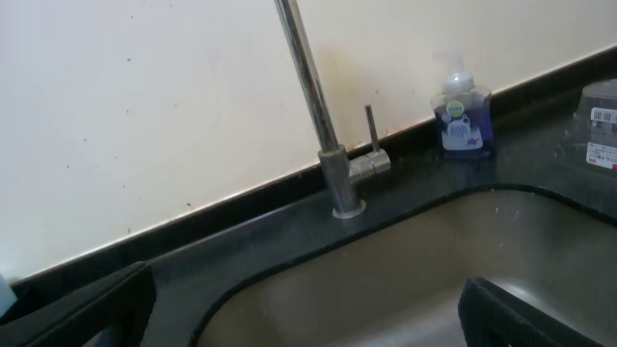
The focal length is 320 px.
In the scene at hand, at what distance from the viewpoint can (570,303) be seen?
0.368 m

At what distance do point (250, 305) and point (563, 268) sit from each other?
14.86 inches

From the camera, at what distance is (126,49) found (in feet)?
1.378

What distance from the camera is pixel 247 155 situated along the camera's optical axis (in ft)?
1.636

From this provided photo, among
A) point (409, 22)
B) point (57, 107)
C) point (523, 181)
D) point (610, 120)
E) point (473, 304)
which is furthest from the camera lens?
point (409, 22)

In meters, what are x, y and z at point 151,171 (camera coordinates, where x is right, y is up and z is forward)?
(-0.235, 0.008, 0.476)

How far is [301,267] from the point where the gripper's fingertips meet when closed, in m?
0.320

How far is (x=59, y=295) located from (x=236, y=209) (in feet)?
0.992

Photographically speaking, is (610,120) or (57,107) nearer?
(610,120)

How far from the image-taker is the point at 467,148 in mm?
480

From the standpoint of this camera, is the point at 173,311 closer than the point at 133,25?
Yes

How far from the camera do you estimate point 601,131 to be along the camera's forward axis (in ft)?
1.120

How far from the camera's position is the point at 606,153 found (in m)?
0.343

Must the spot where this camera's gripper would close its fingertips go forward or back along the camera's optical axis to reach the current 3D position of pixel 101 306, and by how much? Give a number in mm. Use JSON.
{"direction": "back", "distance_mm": 24}

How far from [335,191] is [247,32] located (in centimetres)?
25.5

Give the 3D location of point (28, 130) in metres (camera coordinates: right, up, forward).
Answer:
(-0.379, 0.063, 0.426)

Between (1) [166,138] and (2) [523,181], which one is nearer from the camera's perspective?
(2) [523,181]

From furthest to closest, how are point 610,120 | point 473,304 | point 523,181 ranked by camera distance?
point 523,181 → point 610,120 → point 473,304

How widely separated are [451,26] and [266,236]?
0.447 m

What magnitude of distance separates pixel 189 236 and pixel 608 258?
0.527 m

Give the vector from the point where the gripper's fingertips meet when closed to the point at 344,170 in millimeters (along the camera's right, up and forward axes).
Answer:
(50, 43, 321)

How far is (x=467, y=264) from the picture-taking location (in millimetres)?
461

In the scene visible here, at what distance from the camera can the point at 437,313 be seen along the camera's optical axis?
467 millimetres

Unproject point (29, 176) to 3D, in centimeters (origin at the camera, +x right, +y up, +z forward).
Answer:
(-39.3, 0.0, 44.4)

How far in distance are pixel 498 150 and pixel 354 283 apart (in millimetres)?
296

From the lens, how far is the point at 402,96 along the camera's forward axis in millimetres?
528

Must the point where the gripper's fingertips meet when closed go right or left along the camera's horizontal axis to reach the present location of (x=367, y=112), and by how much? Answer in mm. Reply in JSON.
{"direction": "right", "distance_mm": 81}
